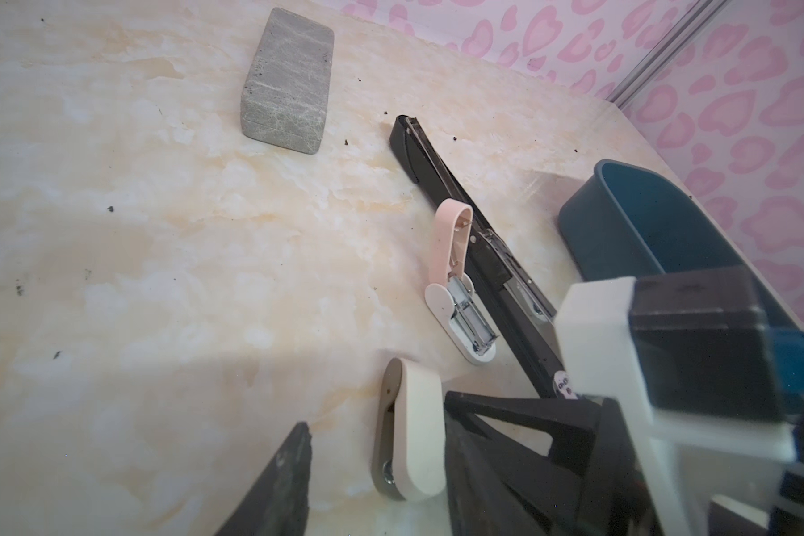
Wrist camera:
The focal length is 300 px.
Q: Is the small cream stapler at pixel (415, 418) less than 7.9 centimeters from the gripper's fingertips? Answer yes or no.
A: yes
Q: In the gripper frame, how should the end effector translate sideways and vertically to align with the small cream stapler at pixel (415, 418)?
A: 2.1 centimeters right / 4.0 centimeters down
